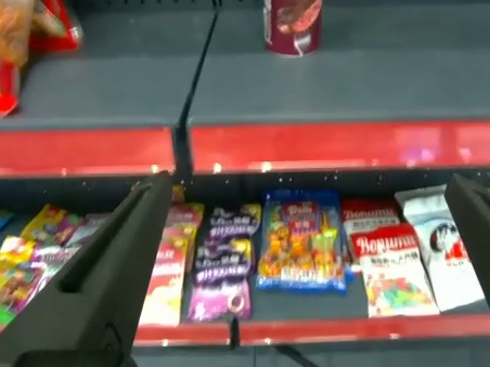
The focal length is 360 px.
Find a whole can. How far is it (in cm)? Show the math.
Pixel: (293, 37)
Opposite edges: (265, 28), (320, 28)
Span in pixels = 320 - 265 = 55 px
True span ~ 6.1 cm
Distance from the camera = focal length * true span / span in pixels = 360 * 6.1 / 55 = 39.9 cm
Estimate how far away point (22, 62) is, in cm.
38.3
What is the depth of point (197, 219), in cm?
72.3
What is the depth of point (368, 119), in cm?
31.1
